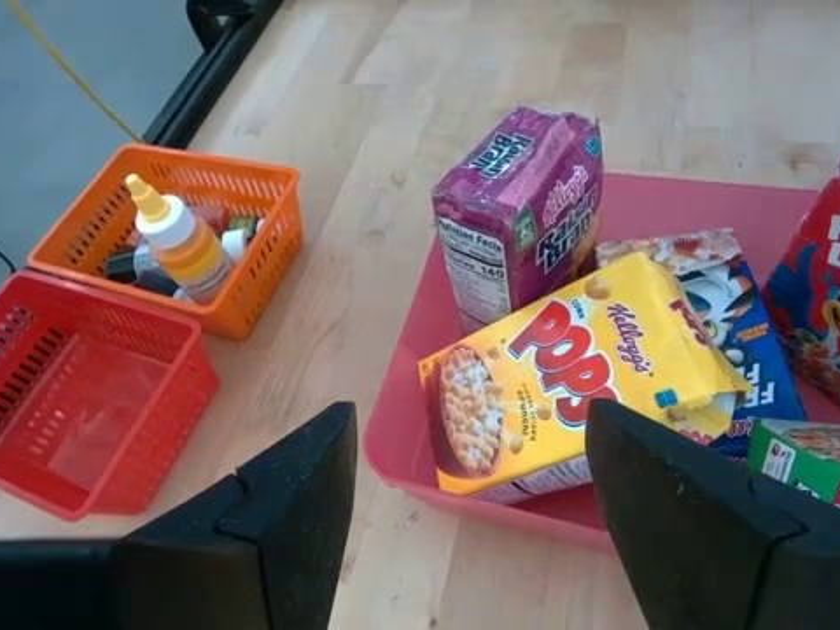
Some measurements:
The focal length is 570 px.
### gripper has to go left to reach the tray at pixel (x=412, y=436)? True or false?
True.

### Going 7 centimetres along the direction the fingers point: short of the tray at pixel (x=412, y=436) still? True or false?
True.

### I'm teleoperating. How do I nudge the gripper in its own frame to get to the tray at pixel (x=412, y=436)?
Left by 1.3 centimetres, down by 9.4 centimetres, forward by 14.8 centimetres.

